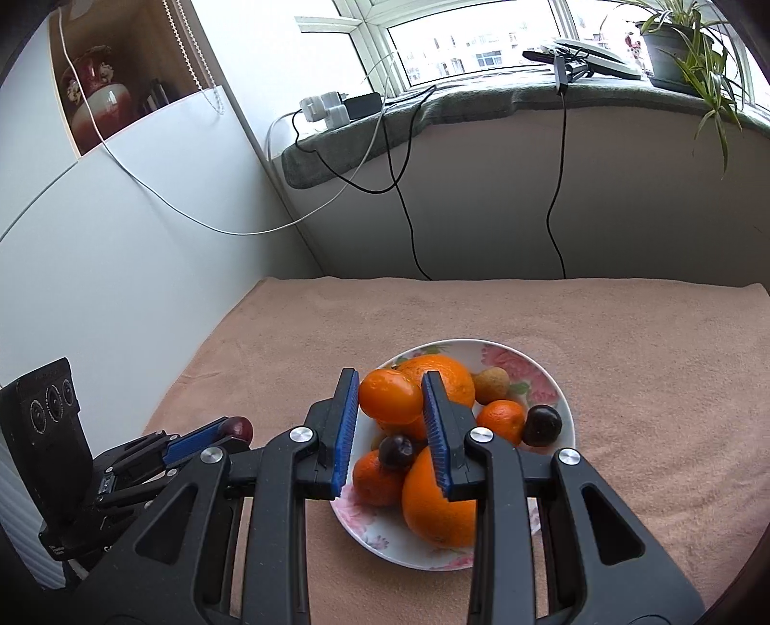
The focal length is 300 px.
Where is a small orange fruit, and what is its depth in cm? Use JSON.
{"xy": [389, 398], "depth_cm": 11.9}
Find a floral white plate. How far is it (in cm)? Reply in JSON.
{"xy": [380, 530], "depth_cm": 15.4}
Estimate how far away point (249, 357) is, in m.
0.382
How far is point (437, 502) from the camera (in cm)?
12.2
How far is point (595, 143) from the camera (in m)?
0.263
